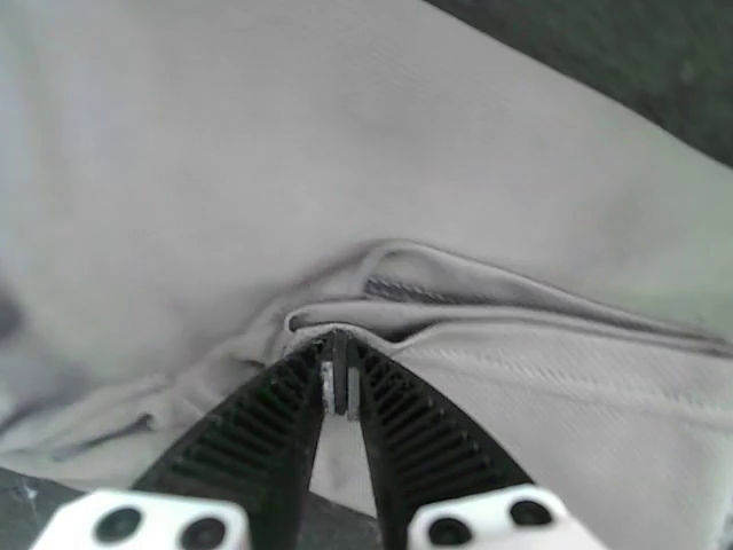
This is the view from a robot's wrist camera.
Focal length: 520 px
Is the point at x=100, y=63 in excess of 60mm from the lens? Yes or no? Answer: Yes
How far is the point at x=714, y=190 from the point at x=386, y=151? A rough figure will do. Answer: I'd say 79mm.
What is the depth value of the point at x=714, y=190? A rough figure will do. Answer: 125mm from the camera.
Which is further off, the point at x=329, y=76 or the point at x=174, y=327? Answer: The farther one is the point at x=174, y=327.
I want to know how far the point at x=386, y=151 is from the camera. A rough figure will do. Answer: The depth is 124mm.
distance camera the point at x=80, y=242
A rough figure will do. Answer: The depth is 132mm.
I'd like the distance from the camera to the point at x=135, y=501. A rough figure will do. Answer: It's 76mm away.
Calculate the distance from the point at x=100, y=63 to the point at x=174, y=327. A rough figure will do. Answer: ~66mm
